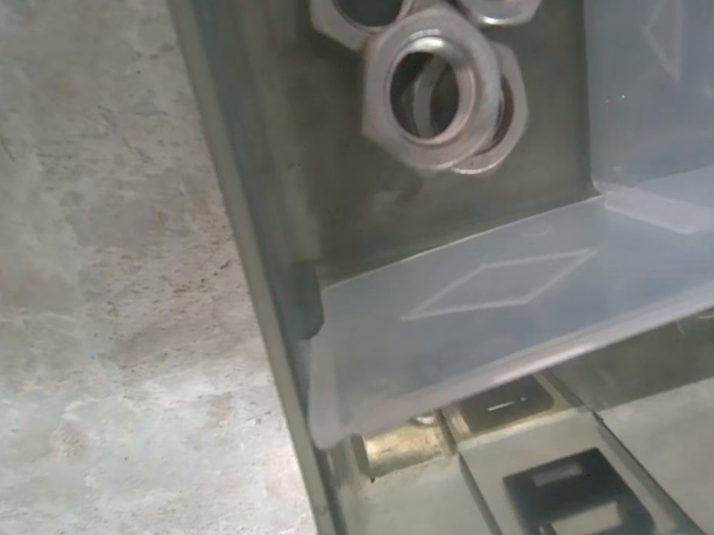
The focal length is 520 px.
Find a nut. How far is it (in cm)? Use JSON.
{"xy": [434, 31], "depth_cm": 9.6}
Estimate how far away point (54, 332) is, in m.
0.113
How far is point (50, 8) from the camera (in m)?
0.095
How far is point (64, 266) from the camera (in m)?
0.109
